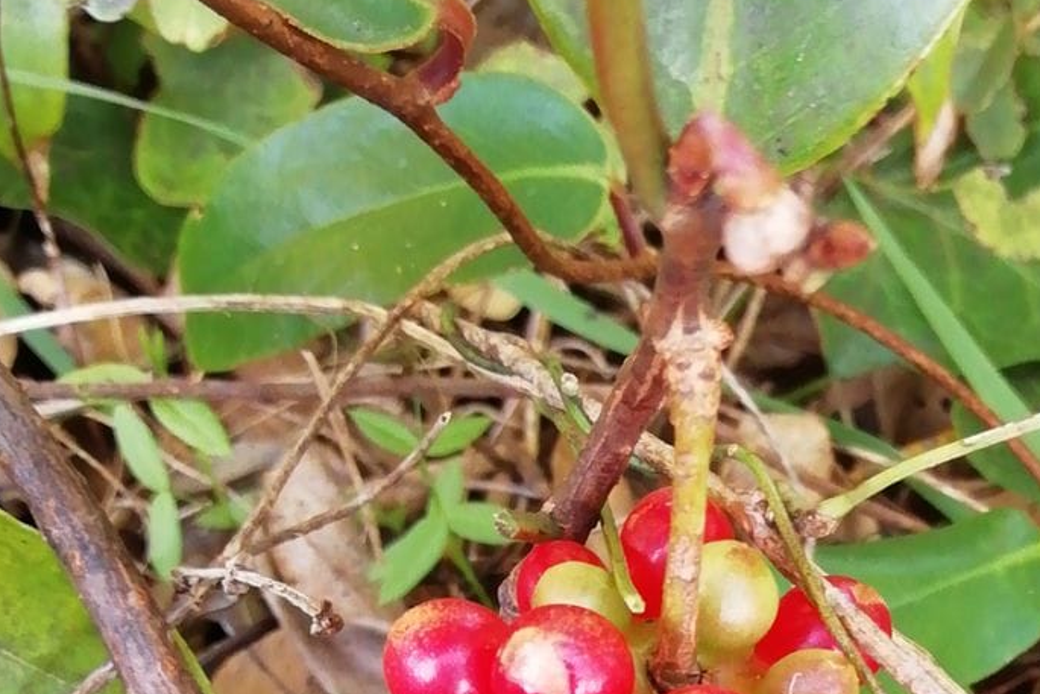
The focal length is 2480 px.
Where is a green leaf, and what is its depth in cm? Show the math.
Pixel: (378, 207)
Edge pixels: (184, 280), (592, 126)
Span in the image = √((592 - 184)² + (280 - 126)²) = 436 px
Physical span ≈ 3.3 cm
Depth = focal length · physical span / span in the image = 2480 · 3.3 / 436 = 18.8 cm
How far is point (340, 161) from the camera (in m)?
0.190
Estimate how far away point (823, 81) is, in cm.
13.6
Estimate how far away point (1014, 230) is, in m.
0.227
